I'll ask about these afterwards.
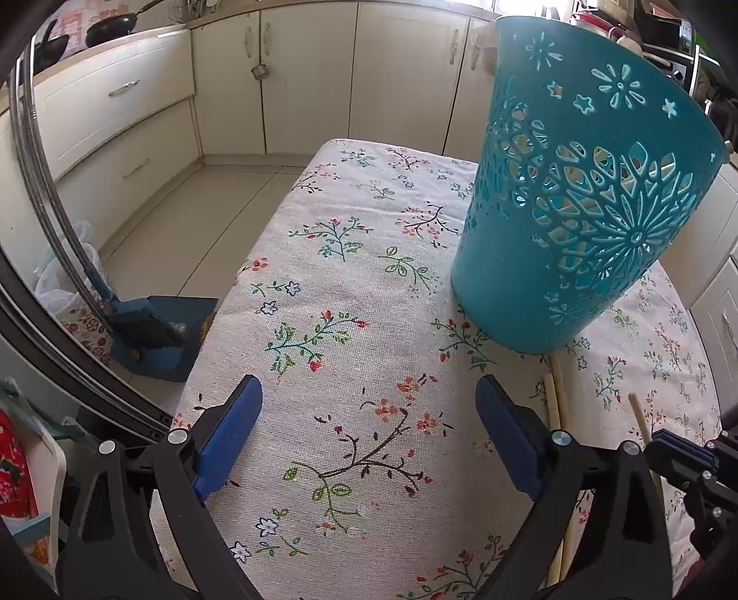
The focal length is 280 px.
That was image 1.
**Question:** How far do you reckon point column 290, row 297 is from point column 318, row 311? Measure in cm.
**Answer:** about 1.9 cm

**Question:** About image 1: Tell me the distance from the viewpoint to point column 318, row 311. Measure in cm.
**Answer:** about 15.3 cm

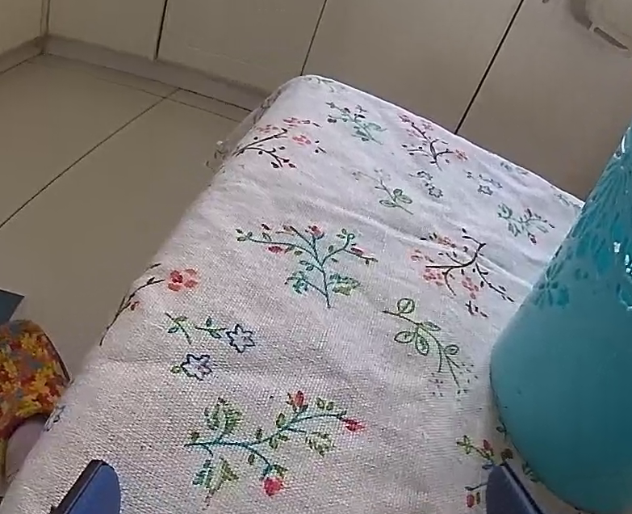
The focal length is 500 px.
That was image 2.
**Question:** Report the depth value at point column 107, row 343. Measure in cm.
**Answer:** about 14.0 cm

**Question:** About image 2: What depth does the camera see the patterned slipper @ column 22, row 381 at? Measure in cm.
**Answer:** about 44.3 cm

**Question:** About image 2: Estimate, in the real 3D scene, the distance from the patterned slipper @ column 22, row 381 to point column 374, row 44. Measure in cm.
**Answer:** about 91.8 cm

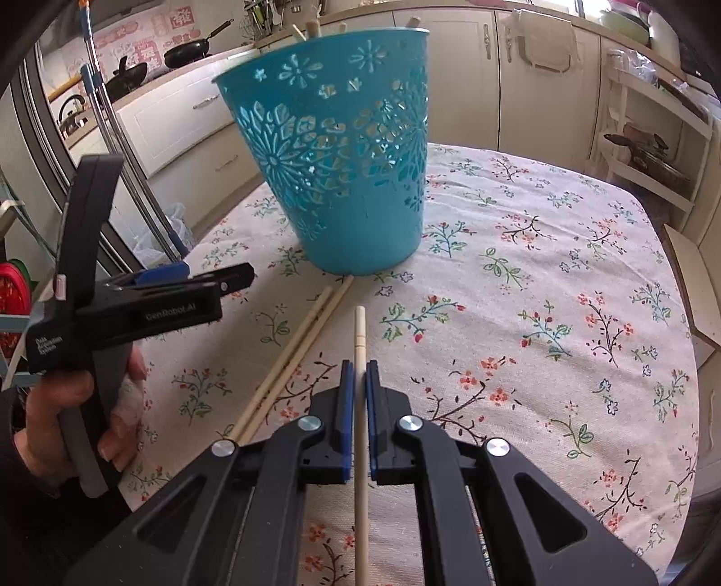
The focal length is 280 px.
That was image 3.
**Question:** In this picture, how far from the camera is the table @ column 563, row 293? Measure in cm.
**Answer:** about 15.8 cm

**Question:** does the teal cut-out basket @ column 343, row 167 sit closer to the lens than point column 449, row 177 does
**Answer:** yes

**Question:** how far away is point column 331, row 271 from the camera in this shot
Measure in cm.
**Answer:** about 20.6 cm

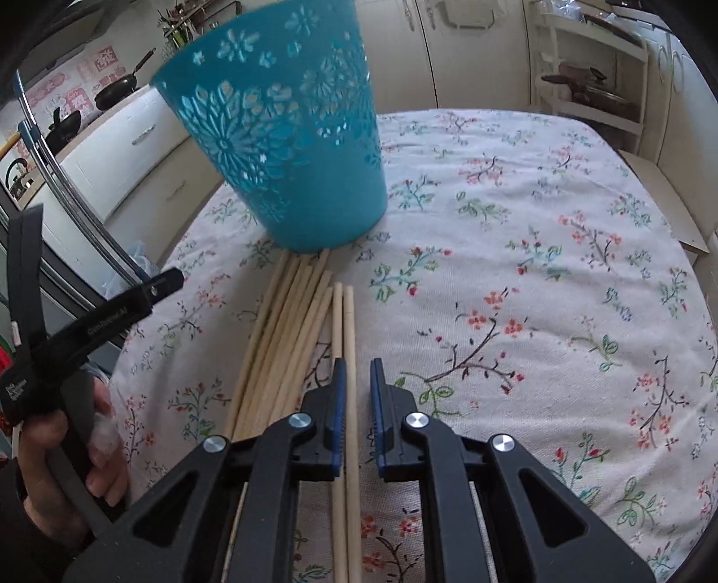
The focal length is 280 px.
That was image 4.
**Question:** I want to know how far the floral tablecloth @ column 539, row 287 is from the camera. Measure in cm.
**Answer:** about 13.1 cm

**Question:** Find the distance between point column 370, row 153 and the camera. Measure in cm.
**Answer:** about 15.4 cm

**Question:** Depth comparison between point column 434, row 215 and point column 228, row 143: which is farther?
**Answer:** point column 434, row 215

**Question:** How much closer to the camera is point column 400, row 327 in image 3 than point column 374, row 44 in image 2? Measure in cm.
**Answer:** 83.4 cm

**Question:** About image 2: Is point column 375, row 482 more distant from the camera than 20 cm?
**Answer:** no

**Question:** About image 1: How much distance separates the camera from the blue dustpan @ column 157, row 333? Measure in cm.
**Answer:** about 39.5 cm

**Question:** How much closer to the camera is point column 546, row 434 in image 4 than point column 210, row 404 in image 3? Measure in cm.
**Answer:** 6.4 cm

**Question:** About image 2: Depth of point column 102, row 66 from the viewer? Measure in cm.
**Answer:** about 119.0 cm

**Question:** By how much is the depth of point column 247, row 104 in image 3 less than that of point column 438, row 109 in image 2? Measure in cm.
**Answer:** 95.2 cm

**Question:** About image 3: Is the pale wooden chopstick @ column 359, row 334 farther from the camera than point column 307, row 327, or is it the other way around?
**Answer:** point column 307, row 327

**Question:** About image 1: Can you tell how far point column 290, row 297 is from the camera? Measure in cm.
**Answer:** about 15.6 cm

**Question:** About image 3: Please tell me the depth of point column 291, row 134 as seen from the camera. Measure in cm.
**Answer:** about 11.2 cm

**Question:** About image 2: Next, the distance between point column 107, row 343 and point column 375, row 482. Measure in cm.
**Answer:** about 9.1 cm

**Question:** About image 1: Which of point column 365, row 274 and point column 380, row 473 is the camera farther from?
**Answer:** point column 365, row 274

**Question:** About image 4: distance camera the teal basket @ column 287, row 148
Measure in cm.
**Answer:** about 12.1 cm

